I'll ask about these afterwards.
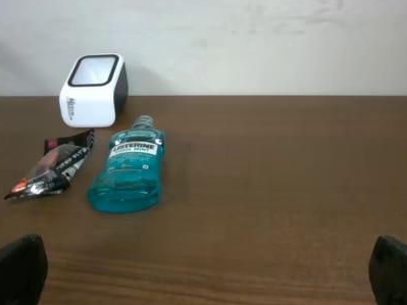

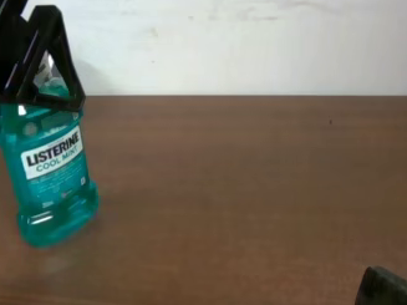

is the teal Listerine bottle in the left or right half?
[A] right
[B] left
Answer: [B]
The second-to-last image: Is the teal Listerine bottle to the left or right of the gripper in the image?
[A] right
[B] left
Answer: [B]
